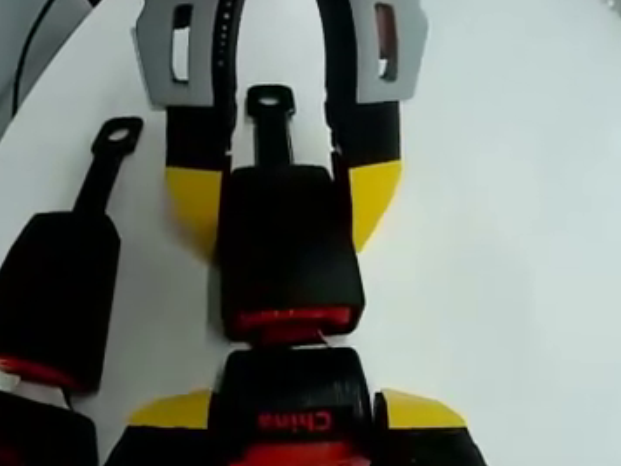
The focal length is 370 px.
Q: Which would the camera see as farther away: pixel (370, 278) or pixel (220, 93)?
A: Pixel (370, 278)
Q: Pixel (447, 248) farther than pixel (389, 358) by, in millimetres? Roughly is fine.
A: 34 mm
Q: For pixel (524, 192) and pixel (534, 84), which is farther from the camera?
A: Pixel (534, 84)
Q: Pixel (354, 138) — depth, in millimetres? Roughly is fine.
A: 128 mm
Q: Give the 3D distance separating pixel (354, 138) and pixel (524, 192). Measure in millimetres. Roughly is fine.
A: 149 mm
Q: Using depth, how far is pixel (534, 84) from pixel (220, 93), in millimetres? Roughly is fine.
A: 326 mm
